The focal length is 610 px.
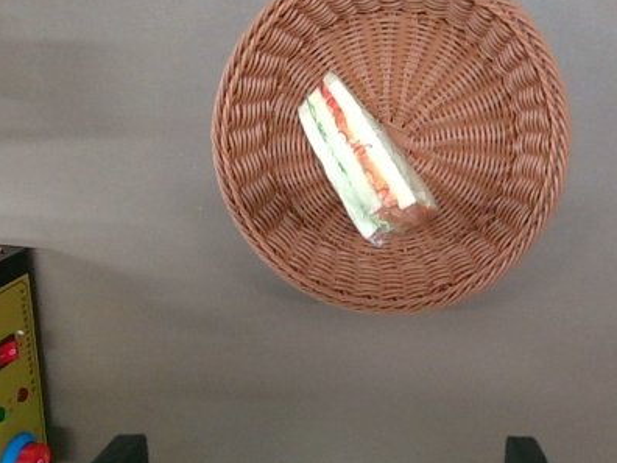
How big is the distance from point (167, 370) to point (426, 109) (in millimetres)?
375

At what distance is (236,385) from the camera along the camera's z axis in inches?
25.14

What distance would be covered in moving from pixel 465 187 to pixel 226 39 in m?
0.248

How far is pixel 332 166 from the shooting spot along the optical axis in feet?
1.557

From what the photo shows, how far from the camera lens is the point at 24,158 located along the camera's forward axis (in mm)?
608

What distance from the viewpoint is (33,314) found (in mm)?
649

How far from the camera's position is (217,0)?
541mm

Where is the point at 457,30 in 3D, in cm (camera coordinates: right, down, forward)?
(12.5, -16.9, 50.1)

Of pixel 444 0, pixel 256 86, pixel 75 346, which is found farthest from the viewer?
pixel 75 346

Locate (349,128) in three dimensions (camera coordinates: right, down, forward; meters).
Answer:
(0.033, -0.080, 0.476)

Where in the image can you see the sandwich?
[365, 167]

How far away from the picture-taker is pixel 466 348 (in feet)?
1.930

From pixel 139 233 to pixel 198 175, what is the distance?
85 mm

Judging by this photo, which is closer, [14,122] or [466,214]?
[466,214]

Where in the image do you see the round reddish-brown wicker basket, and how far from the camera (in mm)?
(497, 56), 494 mm

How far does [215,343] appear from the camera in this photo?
24.78 inches

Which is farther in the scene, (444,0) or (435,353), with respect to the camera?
(435,353)

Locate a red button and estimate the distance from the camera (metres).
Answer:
(7, 353), 0.601 metres

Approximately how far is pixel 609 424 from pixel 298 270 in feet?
1.188

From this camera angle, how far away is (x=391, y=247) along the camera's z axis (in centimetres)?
55.9
